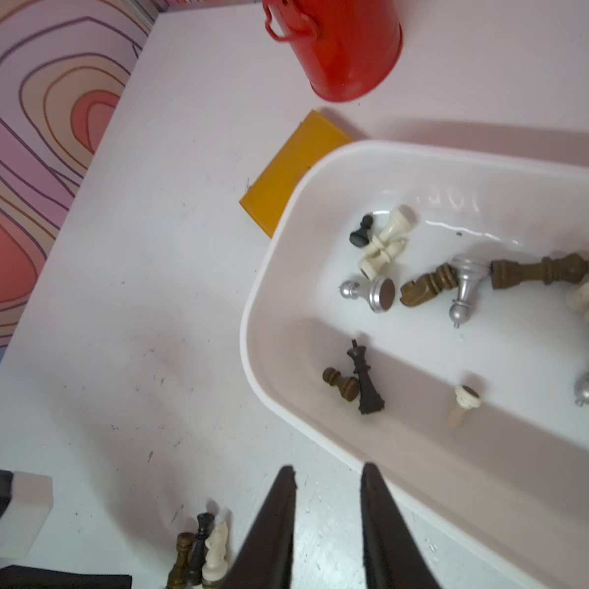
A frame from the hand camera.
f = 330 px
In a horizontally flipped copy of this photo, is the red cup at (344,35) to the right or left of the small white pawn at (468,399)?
Right.

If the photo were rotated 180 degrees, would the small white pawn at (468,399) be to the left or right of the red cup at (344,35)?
Left.

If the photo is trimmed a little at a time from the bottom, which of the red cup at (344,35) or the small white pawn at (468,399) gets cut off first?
The small white pawn.

